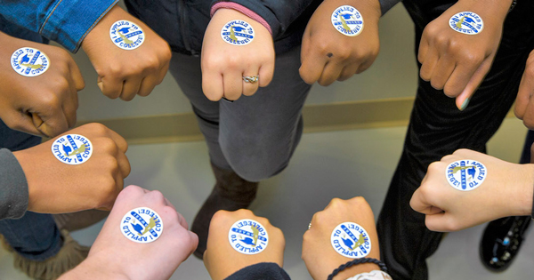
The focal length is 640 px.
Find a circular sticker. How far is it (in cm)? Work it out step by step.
Position in the image: (465, 174)
Endpoints: (446, 175), (486, 173)
Span in the image = sqrt((486 - 446)^2 + (175 - 173)^2) = 40 px
Actual span: about 3.7 cm
Distance from the camera = focal length * actual span / span in the image = 640 * 3.7 / 40 = 59.2 cm
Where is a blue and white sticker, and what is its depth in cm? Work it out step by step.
Position in the image: (351, 240)
Endpoints: (333, 230), (370, 251)
Span in the image = sqrt((370 - 333)^2 + (251 - 230)^2) = 43 px
Actual span: about 4.1 cm
Distance from the camera = focal length * actual span / span in the image = 640 * 4.1 / 43 = 61.0 cm
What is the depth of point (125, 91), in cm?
67.2
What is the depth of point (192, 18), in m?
0.69
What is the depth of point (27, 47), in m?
0.66
